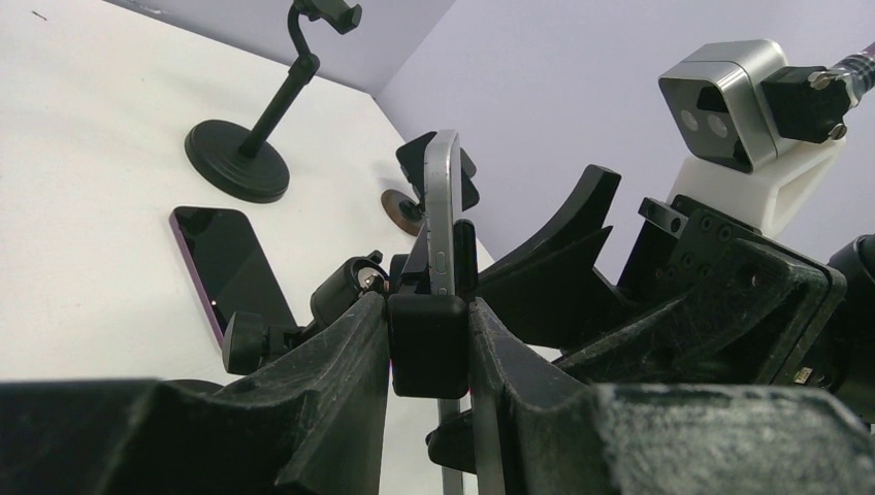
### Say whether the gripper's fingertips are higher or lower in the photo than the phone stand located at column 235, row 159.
lower

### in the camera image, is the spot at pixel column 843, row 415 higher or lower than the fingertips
lower

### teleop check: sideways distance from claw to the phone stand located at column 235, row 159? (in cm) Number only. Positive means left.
22.0

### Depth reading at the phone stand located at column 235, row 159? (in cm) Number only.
47.3

